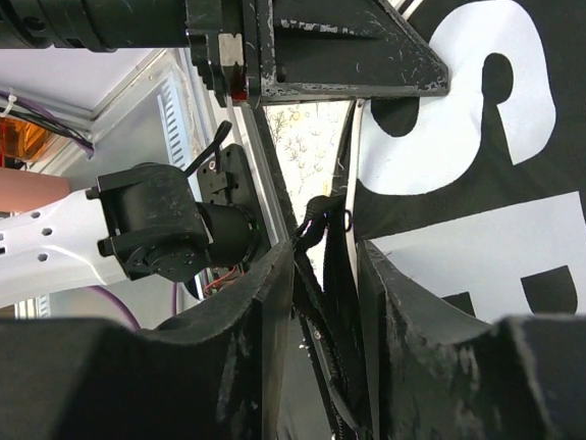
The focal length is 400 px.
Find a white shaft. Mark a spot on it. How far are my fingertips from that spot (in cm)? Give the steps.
Where the fingertips would meet: at (322, 251), depth ≈ 14.9 cm
White shaft: at (48, 250), depth ≈ 27.1 cm
Forward = object depth − fingertip depth = 27.1 − 14.9 = 12.2 cm
Right of the fingertips ≈ -19.0 cm
Down from the fingertips ≈ 1.6 cm
Distance = √(forward² + right² + down²) = √(12.2² + (-19.0)² + 1.6²) = 22.6 cm
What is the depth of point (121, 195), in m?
0.301
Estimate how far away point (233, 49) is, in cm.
11.8
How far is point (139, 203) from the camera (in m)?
0.299
